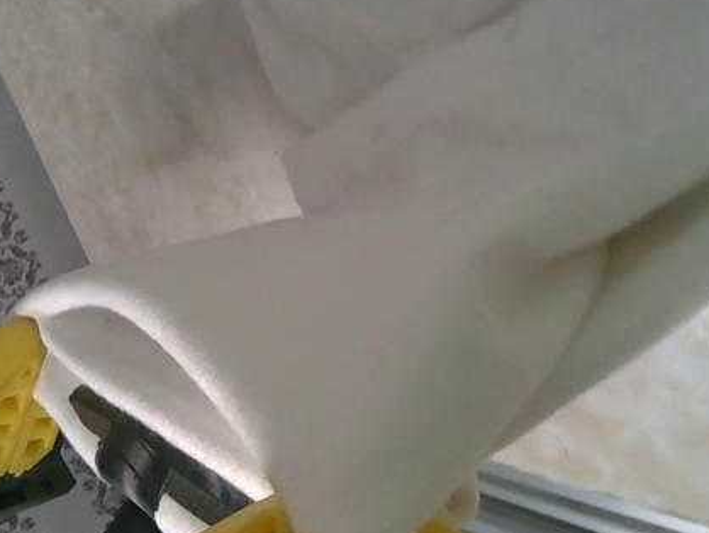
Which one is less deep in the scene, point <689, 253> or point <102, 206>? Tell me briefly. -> The nearer one is point <689, 253>.
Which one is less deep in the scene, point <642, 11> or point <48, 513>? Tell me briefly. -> The nearer one is point <642, 11>.
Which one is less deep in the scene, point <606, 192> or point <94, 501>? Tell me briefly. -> The nearer one is point <606, 192>.
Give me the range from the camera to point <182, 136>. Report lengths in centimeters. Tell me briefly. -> It's about 42.6 cm away.
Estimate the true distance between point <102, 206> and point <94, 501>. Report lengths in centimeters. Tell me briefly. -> 38.1 cm
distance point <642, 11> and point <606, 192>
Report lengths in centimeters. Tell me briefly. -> Roughly 5.1 cm in a straight line.
